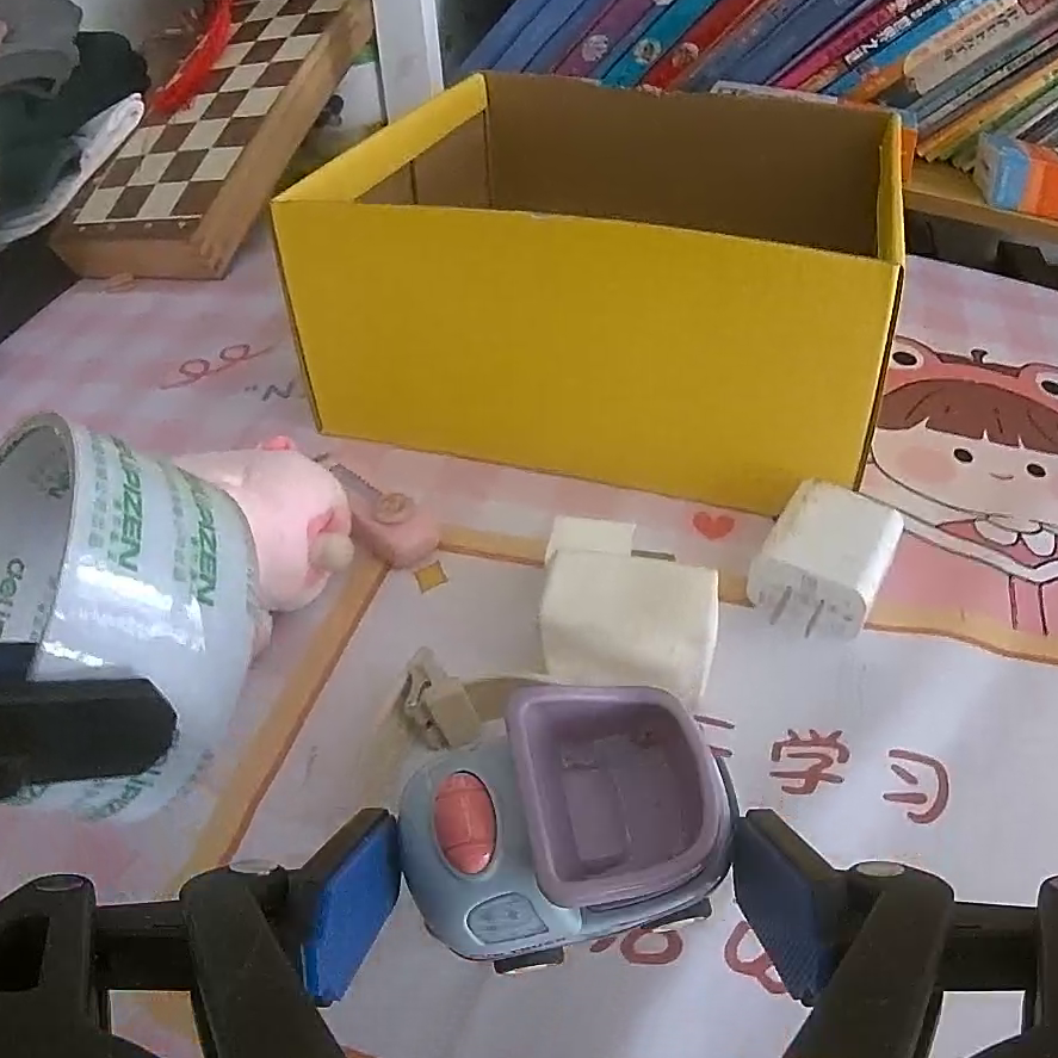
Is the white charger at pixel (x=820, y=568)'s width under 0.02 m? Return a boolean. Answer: False
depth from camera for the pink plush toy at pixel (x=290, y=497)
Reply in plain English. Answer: The pink plush toy at pixel (x=290, y=497) sits about 0.287 m away.
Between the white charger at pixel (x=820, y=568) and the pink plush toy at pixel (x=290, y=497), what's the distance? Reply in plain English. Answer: Approximately 0.179 m.
